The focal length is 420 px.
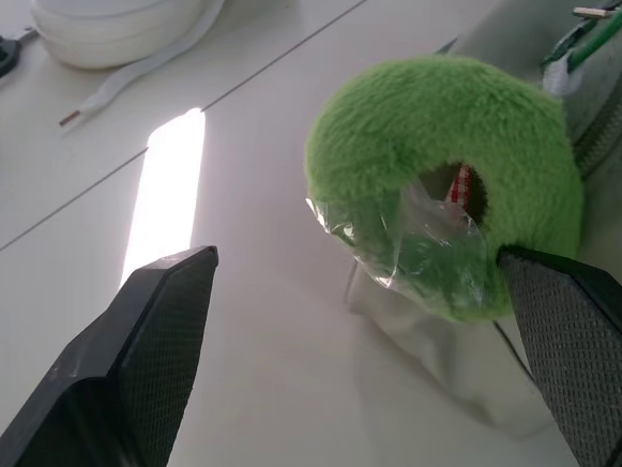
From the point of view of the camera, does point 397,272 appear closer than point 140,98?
Yes

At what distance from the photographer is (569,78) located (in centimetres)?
9.3

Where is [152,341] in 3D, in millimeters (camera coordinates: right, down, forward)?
(-25, 17, 68)

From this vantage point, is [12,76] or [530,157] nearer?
[530,157]

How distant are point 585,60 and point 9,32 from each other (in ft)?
1.449

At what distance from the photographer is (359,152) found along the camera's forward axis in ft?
0.295

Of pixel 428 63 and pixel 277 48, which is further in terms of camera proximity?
pixel 277 48

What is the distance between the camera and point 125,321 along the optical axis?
0.067 metres

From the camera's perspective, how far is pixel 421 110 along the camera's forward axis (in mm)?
88

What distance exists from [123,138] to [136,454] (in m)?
0.266

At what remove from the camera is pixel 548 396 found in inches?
3.13

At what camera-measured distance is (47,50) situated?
328mm

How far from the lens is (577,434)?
7.1 cm

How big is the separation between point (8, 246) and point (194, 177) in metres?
0.110

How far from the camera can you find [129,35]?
0.317m

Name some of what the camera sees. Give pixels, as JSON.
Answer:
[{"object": "fuzzy ring", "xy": [449, 176]}]

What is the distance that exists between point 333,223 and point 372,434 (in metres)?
0.118

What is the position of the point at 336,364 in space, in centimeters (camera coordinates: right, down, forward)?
(1.2, 6.0, 19.3)
